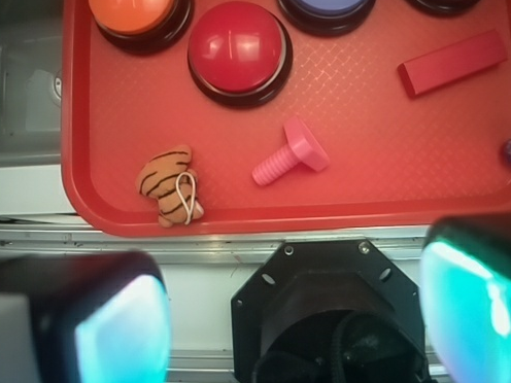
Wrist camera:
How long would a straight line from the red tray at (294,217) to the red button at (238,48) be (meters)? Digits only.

0.141

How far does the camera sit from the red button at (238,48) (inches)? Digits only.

10.1

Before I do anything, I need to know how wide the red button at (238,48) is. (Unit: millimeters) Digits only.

79

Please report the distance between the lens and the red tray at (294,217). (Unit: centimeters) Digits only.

28.0

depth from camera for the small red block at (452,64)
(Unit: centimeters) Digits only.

28.0

